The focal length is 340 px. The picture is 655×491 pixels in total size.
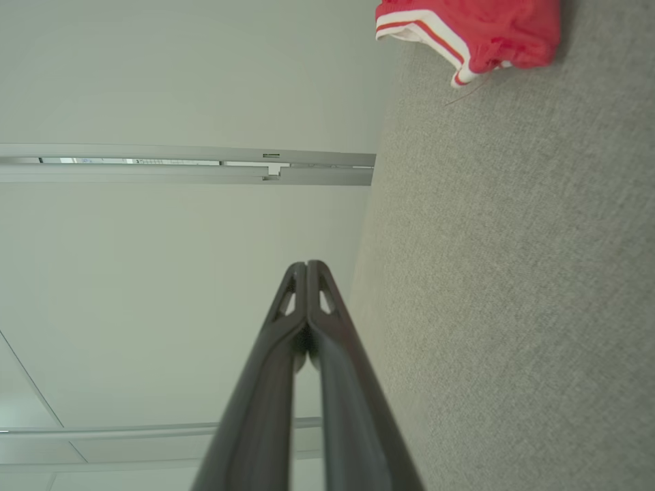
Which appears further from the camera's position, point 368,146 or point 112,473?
point 112,473

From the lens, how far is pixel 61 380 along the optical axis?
0.803 m

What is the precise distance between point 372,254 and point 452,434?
0.648 ft

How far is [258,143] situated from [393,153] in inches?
13.02

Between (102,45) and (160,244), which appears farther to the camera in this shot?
(160,244)

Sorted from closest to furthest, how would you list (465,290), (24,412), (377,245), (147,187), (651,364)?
(651,364) < (465,290) < (377,245) < (147,187) < (24,412)

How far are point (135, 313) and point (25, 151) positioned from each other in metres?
0.393

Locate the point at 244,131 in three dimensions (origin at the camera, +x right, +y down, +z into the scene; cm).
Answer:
(-14.5, -19.9, 57.3)

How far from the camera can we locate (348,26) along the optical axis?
52.2 centimetres

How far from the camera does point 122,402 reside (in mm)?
879

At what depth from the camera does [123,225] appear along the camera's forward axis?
61.6cm

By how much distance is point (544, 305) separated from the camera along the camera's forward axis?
0.162 m

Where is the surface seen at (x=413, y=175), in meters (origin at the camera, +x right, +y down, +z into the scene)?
(0.071, -0.058, 0.289)

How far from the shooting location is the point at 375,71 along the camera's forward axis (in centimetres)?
56.4

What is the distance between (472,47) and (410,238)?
0.156 m

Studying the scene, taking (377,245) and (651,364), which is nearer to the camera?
(651,364)

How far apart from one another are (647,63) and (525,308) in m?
0.110

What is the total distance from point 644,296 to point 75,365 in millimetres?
1041

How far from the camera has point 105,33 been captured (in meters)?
0.455

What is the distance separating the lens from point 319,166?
63.4 cm

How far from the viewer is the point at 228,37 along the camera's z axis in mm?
496

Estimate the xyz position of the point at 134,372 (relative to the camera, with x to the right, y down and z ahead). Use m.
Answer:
(-0.507, 0.337, 0.827)

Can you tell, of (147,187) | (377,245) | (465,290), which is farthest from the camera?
(147,187)
